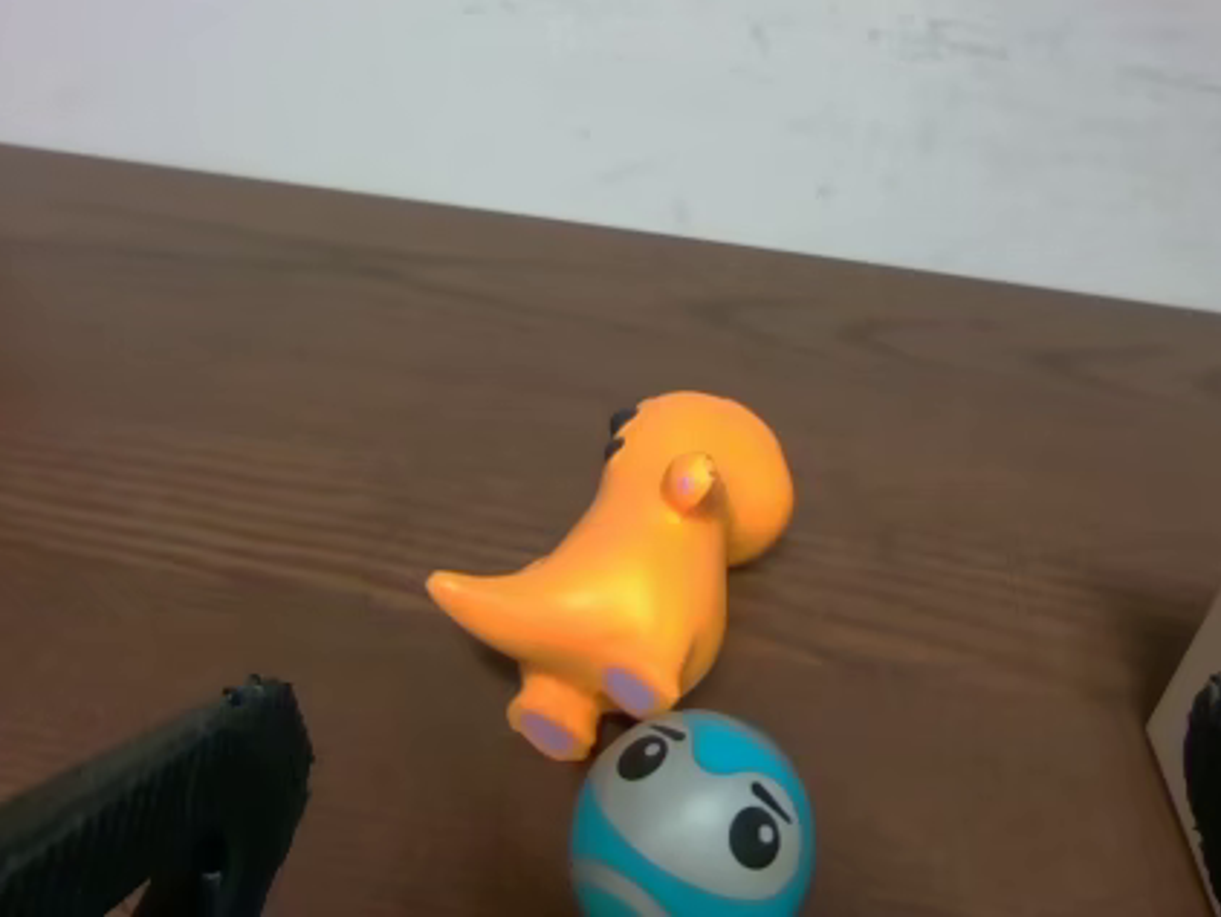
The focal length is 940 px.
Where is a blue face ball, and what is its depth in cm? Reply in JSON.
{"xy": [692, 814], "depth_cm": 20.6}
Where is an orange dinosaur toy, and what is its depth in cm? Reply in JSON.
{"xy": [603, 614], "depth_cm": 25.6}
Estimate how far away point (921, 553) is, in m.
0.378
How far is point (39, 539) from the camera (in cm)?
32.5
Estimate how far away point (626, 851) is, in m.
0.205
